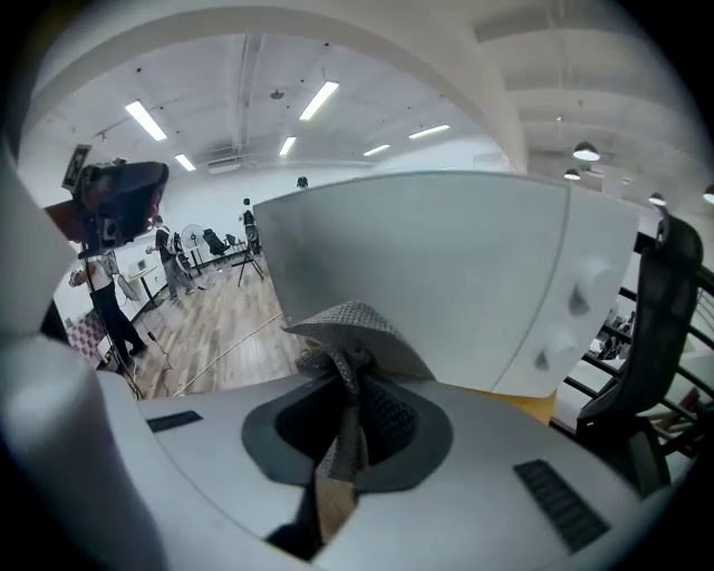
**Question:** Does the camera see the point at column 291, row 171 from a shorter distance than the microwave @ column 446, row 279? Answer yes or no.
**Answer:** no

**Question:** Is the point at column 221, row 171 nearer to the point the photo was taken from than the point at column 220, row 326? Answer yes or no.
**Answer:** no

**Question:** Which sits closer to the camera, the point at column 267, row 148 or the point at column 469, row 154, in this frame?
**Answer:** the point at column 469, row 154

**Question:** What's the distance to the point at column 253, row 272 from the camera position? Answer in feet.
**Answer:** 10.7 feet

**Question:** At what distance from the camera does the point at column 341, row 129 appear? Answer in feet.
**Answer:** 14.1 feet

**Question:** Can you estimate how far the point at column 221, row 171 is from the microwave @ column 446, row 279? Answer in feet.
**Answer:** 21.3 feet

